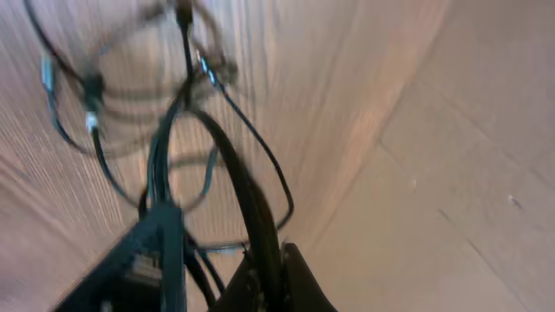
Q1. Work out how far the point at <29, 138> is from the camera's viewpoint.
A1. 287 mm

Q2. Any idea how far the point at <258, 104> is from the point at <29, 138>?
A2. 252 mm

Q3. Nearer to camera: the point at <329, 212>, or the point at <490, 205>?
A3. the point at <490, 205>

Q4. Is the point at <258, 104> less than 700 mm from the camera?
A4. yes

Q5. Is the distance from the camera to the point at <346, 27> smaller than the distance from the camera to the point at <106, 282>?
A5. no

